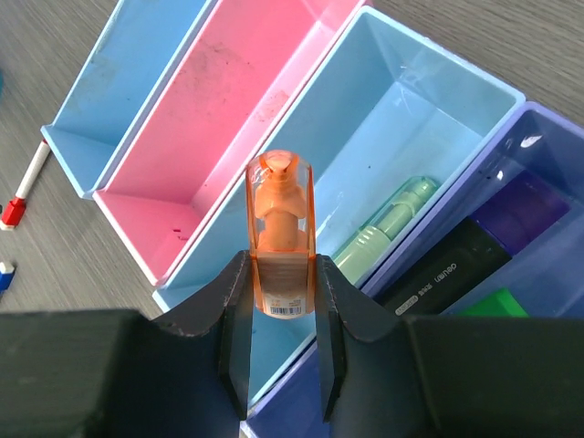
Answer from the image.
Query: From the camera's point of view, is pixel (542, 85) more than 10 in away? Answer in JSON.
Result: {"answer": false}
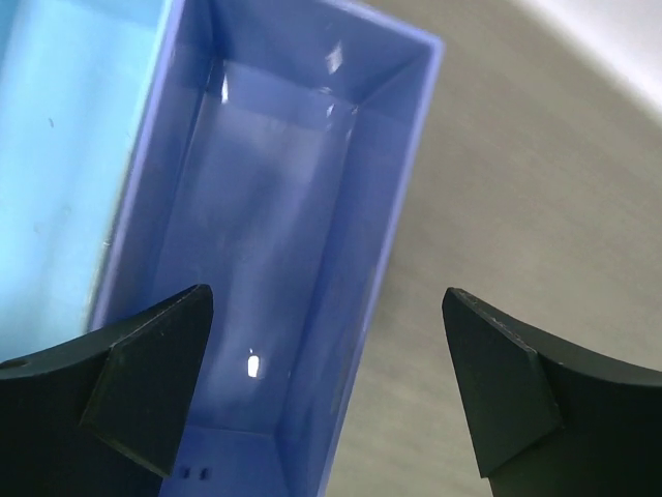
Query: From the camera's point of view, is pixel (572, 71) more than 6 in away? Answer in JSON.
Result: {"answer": true}
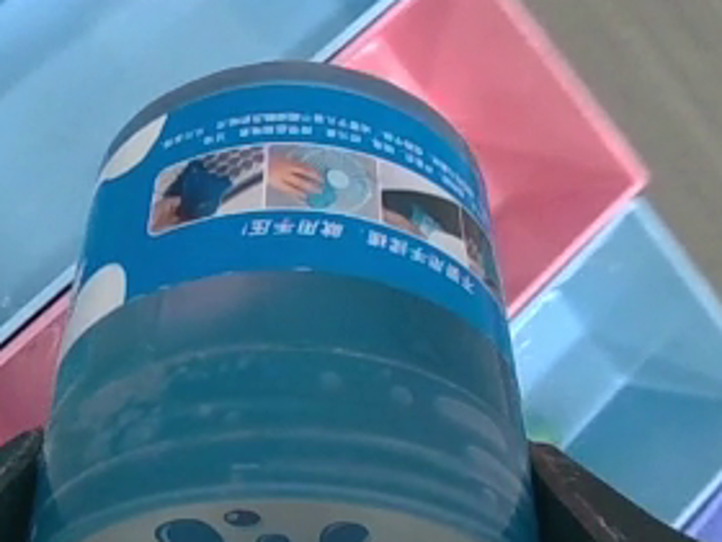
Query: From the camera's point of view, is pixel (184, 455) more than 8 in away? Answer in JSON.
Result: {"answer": false}
